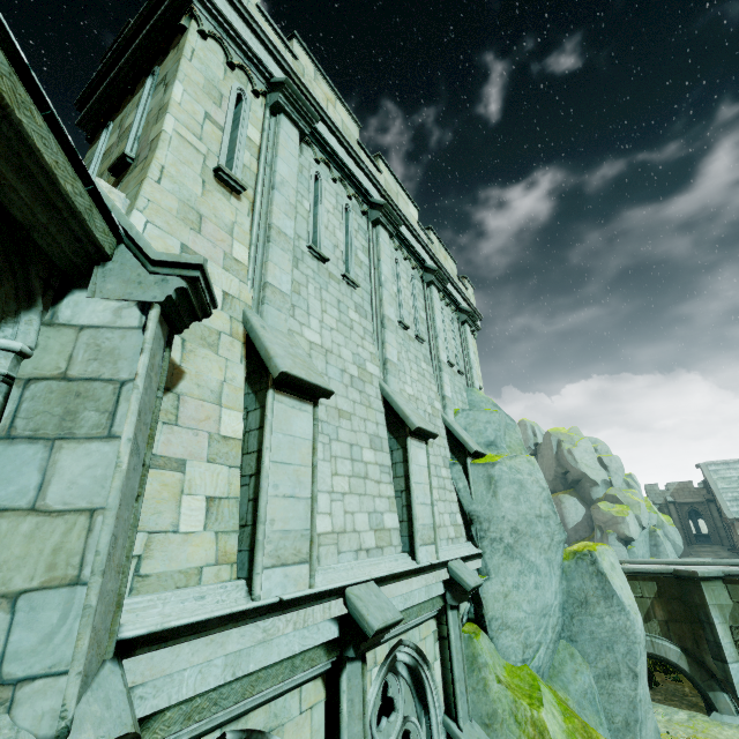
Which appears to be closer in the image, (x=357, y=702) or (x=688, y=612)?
(x=357, y=702)

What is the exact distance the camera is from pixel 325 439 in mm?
5582

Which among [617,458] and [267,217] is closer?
[267,217]

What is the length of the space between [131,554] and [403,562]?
4.37 m

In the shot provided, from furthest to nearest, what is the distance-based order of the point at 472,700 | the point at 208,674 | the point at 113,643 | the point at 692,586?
the point at 692,586 > the point at 472,700 > the point at 208,674 > the point at 113,643

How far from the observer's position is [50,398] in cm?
253

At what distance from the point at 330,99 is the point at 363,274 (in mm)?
4426

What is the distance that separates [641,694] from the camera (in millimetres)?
7934

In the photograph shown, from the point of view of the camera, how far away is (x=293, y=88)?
267 inches

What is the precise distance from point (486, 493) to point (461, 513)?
784 millimetres

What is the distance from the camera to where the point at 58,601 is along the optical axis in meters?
2.13

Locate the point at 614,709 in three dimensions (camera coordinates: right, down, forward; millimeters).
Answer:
(5250, 7276, 7906)

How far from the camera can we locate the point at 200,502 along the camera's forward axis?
3.65 metres

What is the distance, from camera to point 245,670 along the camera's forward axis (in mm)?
3371

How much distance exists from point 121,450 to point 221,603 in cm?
171

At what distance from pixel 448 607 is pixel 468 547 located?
177 centimetres

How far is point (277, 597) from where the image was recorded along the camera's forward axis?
12.0 ft

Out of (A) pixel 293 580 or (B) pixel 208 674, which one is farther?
(A) pixel 293 580

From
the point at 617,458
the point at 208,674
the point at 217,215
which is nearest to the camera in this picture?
the point at 208,674

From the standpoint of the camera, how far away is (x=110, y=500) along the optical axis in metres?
2.38

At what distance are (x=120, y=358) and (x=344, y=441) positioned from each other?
3.76 metres

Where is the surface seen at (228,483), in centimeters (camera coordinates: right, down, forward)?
(-152, 123, 398)

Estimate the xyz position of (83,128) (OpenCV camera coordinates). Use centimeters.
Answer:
(-592, -499, 765)
